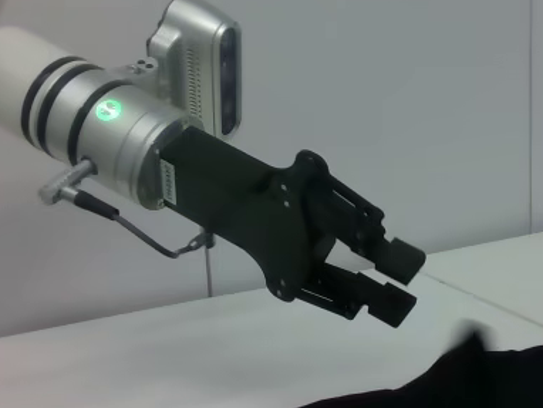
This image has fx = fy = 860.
Not the pixel distance, the real one: how far is the point at (100, 90) from the point at (276, 319), in meters? around 0.303 m
What distance separates the point at (34, 174) from the camera, in meters? around 0.763 m
Judging by depth only, is the point at (344, 306) nearer to the viewer than the point at (283, 360)? yes
In the actual world, the point at (283, 360) is how far from the point at (168, 76), in meters? around 0.235 m
Estimate the distance between the camera and the point at (337, 108). Report lengths in meters. around 0.852 m
